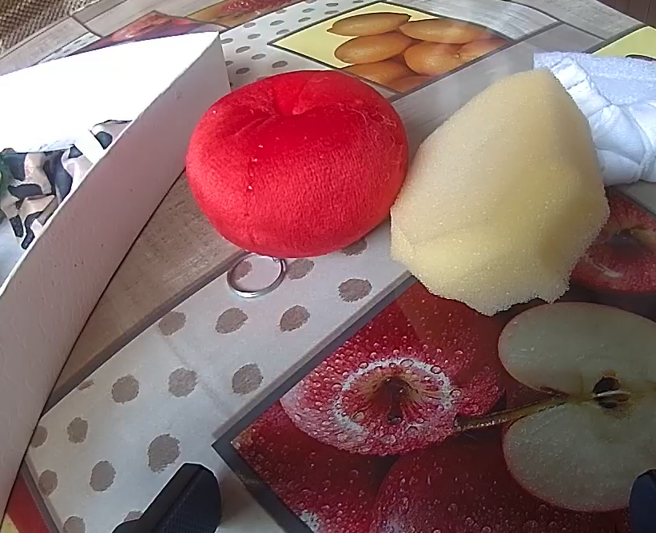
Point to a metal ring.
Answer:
(254,280)

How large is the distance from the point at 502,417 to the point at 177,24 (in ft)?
1.275

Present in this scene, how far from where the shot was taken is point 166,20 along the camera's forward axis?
38.3cm

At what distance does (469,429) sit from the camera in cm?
11.2

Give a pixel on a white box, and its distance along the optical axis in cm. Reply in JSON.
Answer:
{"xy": [33, 266], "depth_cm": 12.4}

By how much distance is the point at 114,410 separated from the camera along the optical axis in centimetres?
13.1

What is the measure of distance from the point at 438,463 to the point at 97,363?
0.355 feet

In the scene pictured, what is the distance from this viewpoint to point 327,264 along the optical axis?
0.516 feet

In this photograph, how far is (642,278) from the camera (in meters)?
0.135

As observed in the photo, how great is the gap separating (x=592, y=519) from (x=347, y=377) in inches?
2.87

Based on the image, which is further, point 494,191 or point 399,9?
point 399,9

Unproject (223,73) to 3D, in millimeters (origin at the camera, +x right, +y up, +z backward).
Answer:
(-53, 93, -221)

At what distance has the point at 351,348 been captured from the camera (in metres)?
0.135

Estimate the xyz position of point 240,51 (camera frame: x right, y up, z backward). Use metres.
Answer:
(-0.062, 0.141, -0.298)

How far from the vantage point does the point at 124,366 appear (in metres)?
0.141

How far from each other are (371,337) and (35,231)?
0.425ft

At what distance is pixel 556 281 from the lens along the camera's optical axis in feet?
0.367

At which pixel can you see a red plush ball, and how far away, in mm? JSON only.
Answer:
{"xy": [298, 162], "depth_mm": 127}

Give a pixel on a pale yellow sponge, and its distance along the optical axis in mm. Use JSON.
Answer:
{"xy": [500, 194], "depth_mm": 111}

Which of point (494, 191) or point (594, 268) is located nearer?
point (494, 191)

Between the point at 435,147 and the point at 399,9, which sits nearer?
the point at 435,147

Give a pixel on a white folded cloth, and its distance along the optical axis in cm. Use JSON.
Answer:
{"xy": [640, 126], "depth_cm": 14.3}
